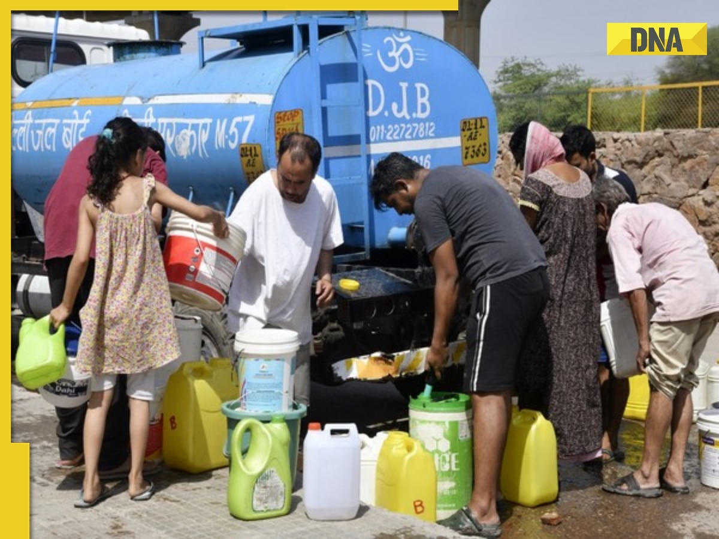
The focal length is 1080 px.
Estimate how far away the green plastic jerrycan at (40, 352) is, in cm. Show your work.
Edge pixels: (40, 318), (40, 388)
Actual size ~ 33.4 cm
Size in pixels = 388 - 318 = 70 px
Depth = focal length * actual size / size in pixels = 1080 * 33.4 / 70 = 515.3 cm
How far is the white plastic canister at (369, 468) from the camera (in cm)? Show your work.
Edge pixels: (374, 436), (374, 505)
Actual size ~ 34.8 cm
Size in pixels = 505 - 436 = 69 px
Depth = focal length * actual size / size in pixels = 1080 * 34.8 / 69 = 544.7 cm
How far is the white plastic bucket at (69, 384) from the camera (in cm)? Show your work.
Edge pixels: (75, 358), (41, 396)
Actual size ~ 26.0 cm
Size in pixels = sqrt((75 - 41)**2 + (396 - 358)**2) = 51 px
Depth = focal length * actual size / size in pixels = 1080 * 26.0 / 51 = 550.6 cm
